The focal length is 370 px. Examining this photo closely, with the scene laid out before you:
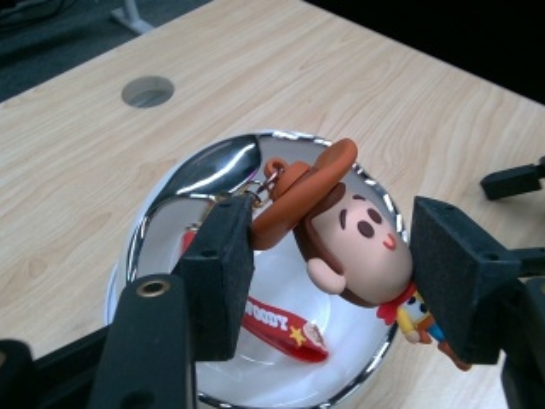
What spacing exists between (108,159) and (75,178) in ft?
0.094

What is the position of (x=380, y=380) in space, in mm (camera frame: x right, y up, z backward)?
(64, -105, -215)

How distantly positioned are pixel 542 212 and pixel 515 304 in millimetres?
278

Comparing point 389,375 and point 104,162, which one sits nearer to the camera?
point 389,375

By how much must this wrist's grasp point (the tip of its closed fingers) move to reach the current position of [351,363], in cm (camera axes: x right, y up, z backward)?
(2.0, -6.6, -5.5)

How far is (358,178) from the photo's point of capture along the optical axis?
0.619ft

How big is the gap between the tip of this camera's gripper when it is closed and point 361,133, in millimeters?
243

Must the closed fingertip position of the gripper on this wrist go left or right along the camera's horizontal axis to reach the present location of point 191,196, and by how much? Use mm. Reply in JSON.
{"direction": "left", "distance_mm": 49}

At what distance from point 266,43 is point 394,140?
0.193 metres

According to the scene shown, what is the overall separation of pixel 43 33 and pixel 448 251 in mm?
1956

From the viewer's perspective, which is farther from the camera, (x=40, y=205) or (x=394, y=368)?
(x=40, y=205)

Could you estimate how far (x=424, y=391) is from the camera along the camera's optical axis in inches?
8.31

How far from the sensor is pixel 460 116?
13.83 inches

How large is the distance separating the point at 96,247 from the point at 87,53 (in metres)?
1.529

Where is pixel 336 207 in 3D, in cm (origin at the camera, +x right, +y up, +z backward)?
(1.7, -0.1, -9.5)

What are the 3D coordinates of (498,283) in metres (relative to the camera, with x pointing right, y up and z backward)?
(0.043, -0.015, -0.068)

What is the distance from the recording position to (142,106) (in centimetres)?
35.7

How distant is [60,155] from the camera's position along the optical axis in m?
0.320

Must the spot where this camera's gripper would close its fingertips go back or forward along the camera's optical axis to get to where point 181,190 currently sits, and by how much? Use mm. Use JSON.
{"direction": "forward", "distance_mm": 36}

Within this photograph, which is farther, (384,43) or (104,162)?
(384,43)

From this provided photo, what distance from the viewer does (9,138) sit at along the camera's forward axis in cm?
33.1

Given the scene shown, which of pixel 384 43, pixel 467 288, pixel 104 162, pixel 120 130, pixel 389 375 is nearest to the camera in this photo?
pixel 467 288

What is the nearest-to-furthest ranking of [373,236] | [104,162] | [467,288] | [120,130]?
[467,288]
[373,236]
[104,162]
[120,130]

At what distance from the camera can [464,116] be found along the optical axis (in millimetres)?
351

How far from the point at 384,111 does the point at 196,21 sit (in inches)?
9.99

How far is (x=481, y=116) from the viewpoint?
1.153ft

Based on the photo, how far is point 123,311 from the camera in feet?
0.208
